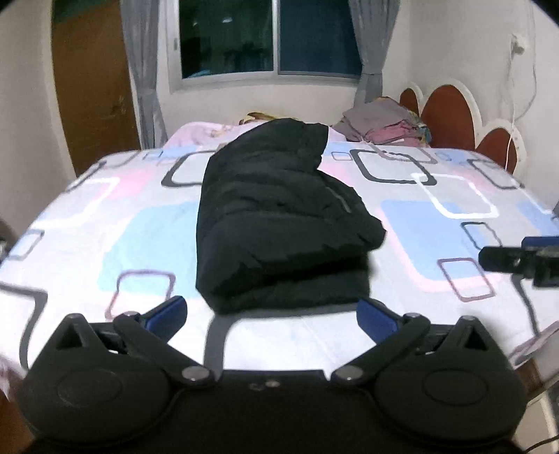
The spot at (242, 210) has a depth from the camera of 0.373 m.
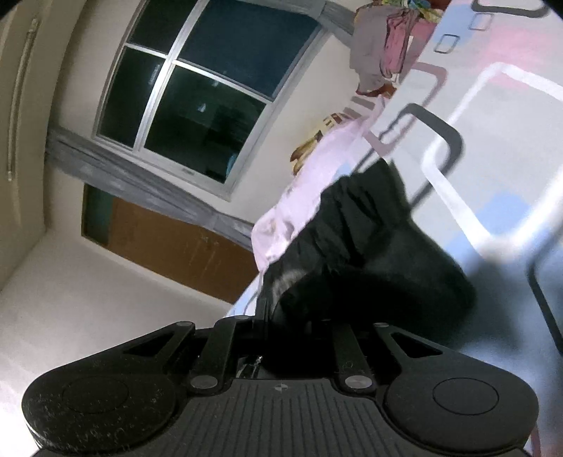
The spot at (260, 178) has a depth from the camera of 2.114 m.
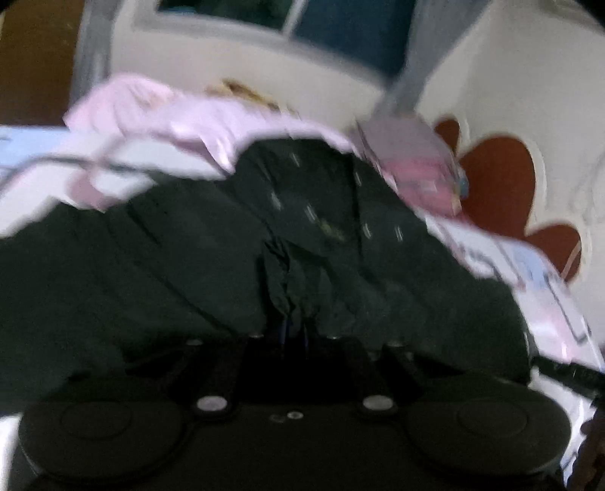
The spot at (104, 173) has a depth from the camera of 0.274 m.
